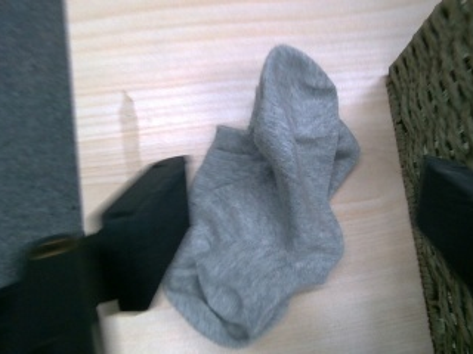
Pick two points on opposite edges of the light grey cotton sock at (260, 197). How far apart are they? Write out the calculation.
Physical size ≈ 8.5 cm
Edge pixels: (196, 179), (335, 218)
Apparent size = sqrt((335 - 196)^2 + (218 - 179)^2) = 144 px
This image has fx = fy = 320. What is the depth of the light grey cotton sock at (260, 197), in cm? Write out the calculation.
Depth = focal length * physical size / apparent size = 320 * 8.5 / 144 = 18.9 cm
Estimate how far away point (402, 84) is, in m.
0.18
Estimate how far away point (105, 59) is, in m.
0.20
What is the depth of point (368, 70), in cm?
20.8
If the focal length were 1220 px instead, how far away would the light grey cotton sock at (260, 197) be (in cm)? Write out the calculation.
Depth = focal length * physical size / apparent size = 1220 * 8.5 / 144 = 72.0 cm
